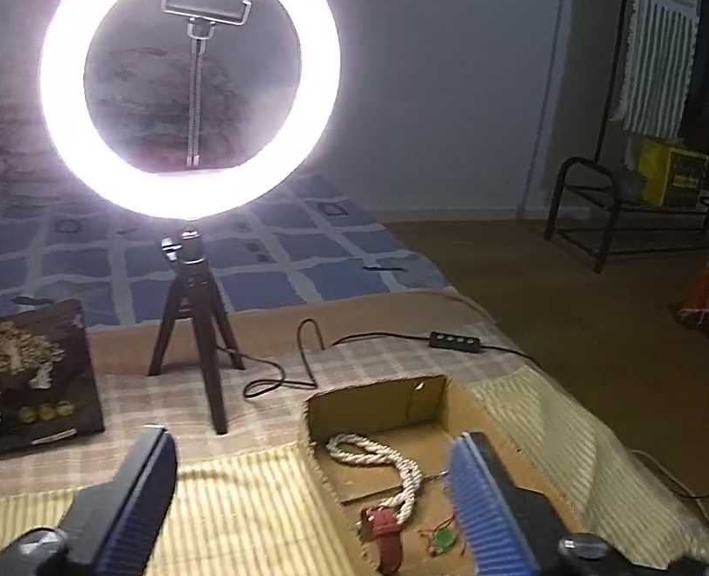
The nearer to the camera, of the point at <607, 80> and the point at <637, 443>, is the point at <637, 443>.
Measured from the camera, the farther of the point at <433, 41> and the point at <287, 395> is the point at <433, 41>.
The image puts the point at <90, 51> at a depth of 37.1 cm.
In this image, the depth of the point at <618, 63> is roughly 173.5 cm.
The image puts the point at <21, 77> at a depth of 95.9 cm.
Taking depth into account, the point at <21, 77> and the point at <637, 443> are 161.8 cm apart.
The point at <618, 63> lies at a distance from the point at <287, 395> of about 185.4 cm.
